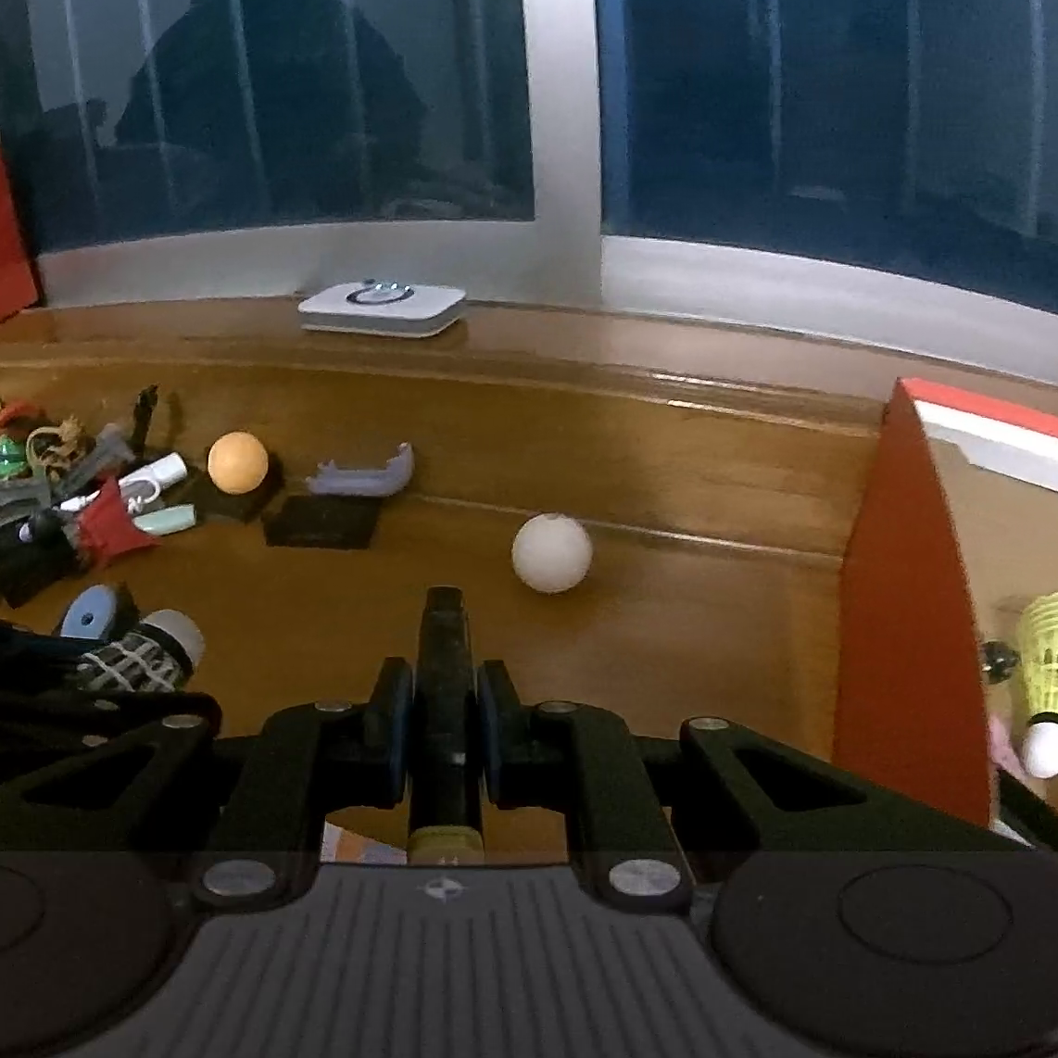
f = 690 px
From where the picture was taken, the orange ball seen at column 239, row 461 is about 17 in away.
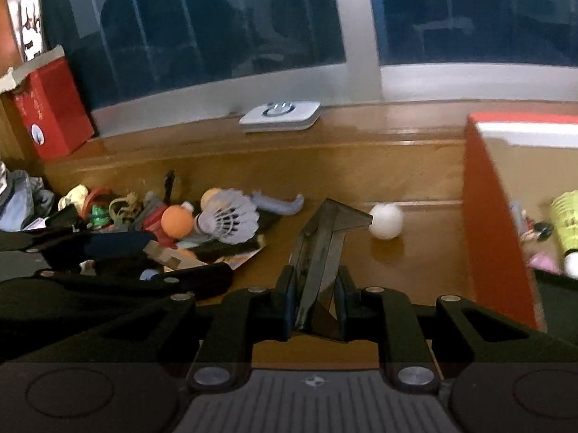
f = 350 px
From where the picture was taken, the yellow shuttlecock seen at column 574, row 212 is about 11 in away.
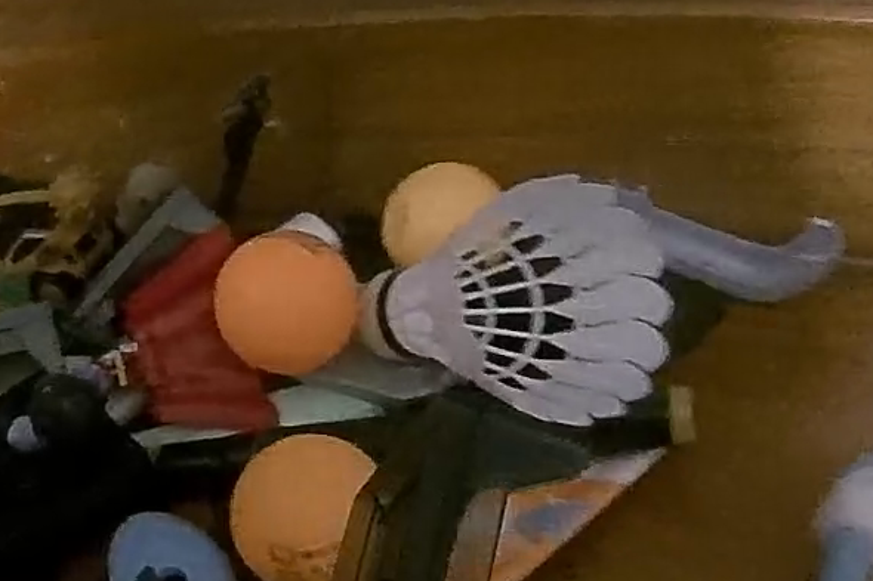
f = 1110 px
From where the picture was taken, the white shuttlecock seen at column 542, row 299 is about 12 in away.
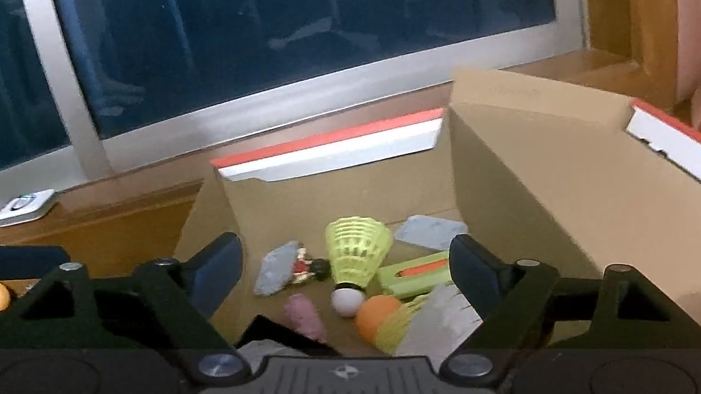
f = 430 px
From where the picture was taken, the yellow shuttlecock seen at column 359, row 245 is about 14 in away.
